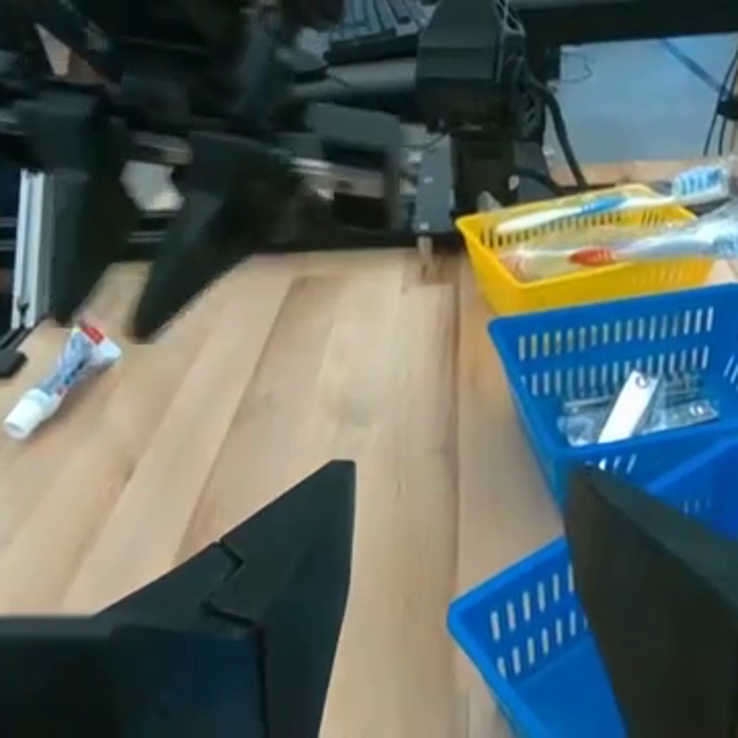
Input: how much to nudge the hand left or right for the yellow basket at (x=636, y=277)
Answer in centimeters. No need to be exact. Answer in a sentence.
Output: The lateral shift required before the jaws line up with the yellow basket at (x=636, y=277) is 13 centimeters right.
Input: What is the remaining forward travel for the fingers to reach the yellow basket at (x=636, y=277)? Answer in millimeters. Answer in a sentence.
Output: Measured along the approach axis, the fingertips are short of the yellow basket at (x=636, y=277) by 312 millimeters.
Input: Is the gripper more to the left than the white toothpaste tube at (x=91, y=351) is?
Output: no
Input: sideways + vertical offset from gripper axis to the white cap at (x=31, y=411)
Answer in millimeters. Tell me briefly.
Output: It's 240 millimeters left and 107 millimeters down.
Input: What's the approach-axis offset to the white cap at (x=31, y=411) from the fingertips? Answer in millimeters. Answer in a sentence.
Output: To be level with the white cap at (x=31, y=411), the gripper must still advance 269 millimeters.
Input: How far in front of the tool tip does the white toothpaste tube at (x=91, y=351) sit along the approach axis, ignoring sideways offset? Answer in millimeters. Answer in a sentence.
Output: The approach-axis offset between the TCP and the white toothpaste tube at (x=91, y=351) is 330 millimeters.
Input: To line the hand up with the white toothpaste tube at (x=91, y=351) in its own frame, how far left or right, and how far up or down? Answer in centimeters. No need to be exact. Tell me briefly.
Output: Move the gripper 23 centimeters left and 9 centimeters down.
